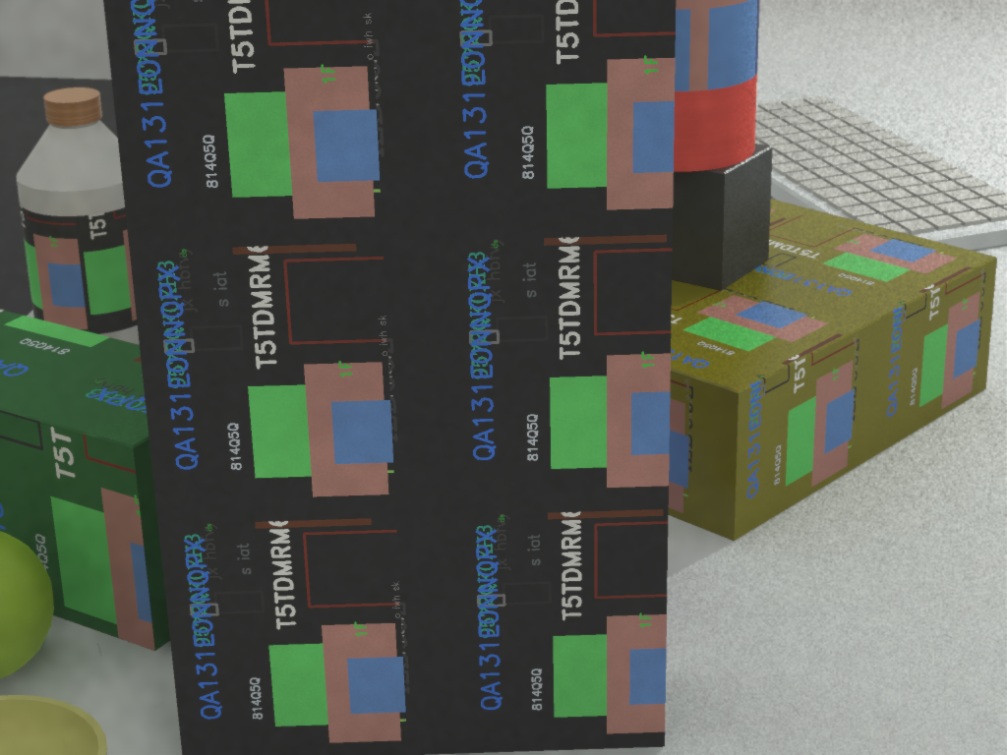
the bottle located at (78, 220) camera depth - 108.0 cm
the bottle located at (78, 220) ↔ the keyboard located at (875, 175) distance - 54.0 cm
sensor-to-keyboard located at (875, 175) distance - 132.5 cm
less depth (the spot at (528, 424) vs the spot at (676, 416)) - the spot at (528, 424)
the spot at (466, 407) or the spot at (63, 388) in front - the spot at (466, 407)
